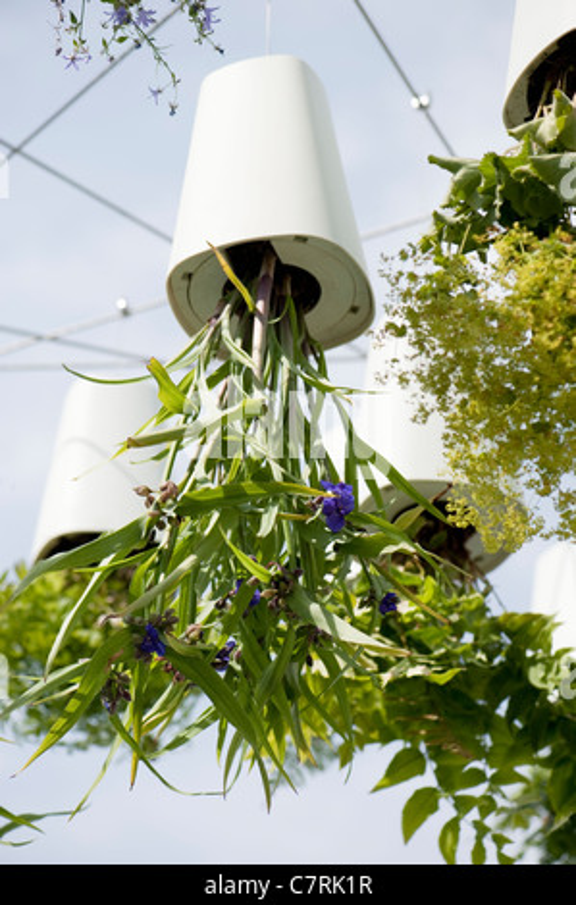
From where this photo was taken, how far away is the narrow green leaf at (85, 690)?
About 112.8 centimeters
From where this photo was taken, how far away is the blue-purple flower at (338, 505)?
About 117.5 centimeters
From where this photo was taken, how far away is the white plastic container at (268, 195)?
About 131.2 centimeters
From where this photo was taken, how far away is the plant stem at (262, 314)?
About 131.9 centimeters
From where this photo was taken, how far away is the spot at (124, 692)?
About 115.5 centimeters
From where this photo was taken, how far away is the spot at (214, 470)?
About 124.0 centimeters
